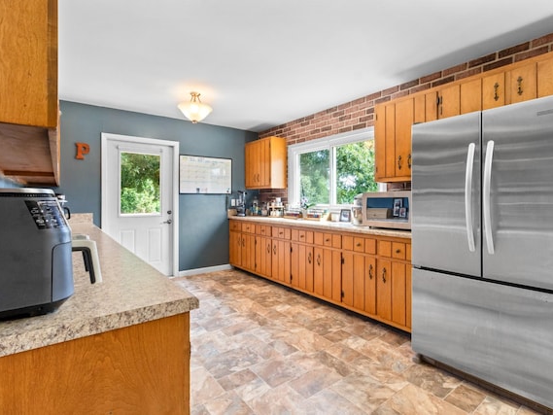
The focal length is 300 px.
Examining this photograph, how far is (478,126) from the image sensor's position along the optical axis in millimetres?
1870

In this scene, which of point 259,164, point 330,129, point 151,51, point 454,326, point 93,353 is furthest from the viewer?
point 259,164

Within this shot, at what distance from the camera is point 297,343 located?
246 centimetres

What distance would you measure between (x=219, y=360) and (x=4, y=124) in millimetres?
2019

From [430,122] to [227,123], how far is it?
3.29 meters

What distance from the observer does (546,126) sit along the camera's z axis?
5.32ft

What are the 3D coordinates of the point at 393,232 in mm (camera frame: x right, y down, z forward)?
(995, 215, 2601)

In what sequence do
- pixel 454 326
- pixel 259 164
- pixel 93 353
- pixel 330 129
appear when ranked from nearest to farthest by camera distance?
pixel 93 353, pixel 454 326, pixel 330 129, pixel 259 164

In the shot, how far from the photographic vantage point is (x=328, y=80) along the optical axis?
119 inches

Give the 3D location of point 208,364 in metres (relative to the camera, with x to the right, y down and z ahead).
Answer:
(-0.48, 1.11, 2.15)

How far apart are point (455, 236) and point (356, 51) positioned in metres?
1.60

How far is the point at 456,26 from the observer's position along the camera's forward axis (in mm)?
2107

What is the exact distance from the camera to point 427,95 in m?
2.59

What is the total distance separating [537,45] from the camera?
2.24 meters

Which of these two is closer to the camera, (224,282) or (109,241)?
(109,241)

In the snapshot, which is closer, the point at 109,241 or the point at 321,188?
the point at 109,241

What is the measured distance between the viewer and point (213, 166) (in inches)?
189

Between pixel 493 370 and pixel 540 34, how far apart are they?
233 centimetres

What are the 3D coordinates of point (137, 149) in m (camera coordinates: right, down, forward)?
(-1.92, -0.81, 4.20)

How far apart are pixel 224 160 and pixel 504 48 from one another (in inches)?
145

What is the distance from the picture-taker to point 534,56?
2.21 meters

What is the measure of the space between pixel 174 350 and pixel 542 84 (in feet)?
8.54

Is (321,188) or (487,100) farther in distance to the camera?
(321,188)
